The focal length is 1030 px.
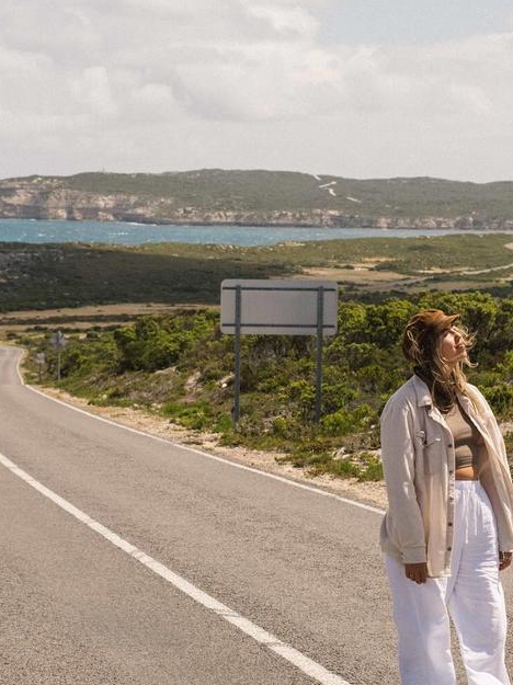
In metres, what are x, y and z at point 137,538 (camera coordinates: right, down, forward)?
(-1.22, 2.01, 10.53)

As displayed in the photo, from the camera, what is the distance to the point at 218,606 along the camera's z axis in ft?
25.7

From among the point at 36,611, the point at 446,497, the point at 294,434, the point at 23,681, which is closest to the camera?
the point at 446,497

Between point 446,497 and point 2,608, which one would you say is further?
point 2,608

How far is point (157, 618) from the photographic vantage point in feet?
24.7

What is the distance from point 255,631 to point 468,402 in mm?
2839

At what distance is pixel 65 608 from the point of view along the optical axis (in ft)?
25.7

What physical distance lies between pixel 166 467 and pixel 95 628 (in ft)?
30.0

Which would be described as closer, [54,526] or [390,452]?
[390,452]

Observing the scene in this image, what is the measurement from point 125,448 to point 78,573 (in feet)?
33.6

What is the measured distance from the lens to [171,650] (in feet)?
22.1

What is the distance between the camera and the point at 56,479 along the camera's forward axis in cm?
1508

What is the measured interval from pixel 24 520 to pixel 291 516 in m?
3.07

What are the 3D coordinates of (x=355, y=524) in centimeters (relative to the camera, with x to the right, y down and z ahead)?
(109, 201, 1153)

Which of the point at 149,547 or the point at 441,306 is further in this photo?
the point at 441,306

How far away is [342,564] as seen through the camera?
942 centimetres

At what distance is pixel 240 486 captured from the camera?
47.6ft

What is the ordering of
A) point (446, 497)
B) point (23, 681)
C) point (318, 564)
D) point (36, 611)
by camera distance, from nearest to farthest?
point (446, 497) < point (23, 681) < point (36, 611) < point (318, 564)

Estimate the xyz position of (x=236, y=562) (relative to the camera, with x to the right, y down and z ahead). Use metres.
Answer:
(-0.19, 2.01, 9.47)

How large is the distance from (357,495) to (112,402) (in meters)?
19.5

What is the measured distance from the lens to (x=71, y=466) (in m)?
16.6

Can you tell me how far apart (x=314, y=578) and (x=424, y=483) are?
4.11 meters

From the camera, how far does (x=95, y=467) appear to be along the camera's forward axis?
53.9 feet
